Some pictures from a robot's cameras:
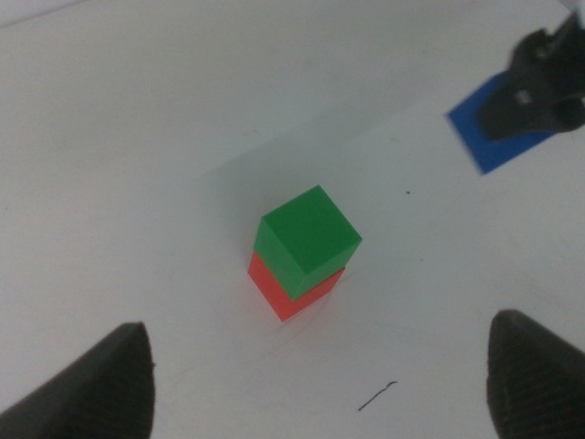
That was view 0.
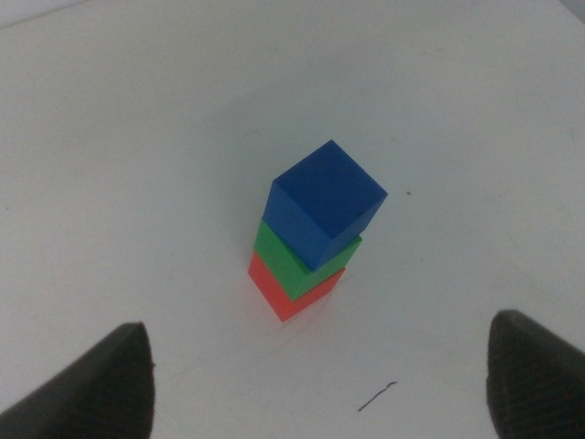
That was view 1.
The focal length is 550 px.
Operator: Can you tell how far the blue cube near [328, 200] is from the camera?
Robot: about 0.321 m
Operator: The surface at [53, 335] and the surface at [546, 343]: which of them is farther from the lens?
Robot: the surface at [53, 335]
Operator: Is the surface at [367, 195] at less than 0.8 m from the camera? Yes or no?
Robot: yes
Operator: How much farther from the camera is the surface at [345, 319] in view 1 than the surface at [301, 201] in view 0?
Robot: 0.092 m
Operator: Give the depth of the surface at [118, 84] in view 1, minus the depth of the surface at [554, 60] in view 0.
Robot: 0.291 m
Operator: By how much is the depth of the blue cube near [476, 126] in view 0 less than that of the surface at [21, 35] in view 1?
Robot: 0.239 m
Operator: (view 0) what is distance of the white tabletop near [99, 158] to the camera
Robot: about 0.506 m
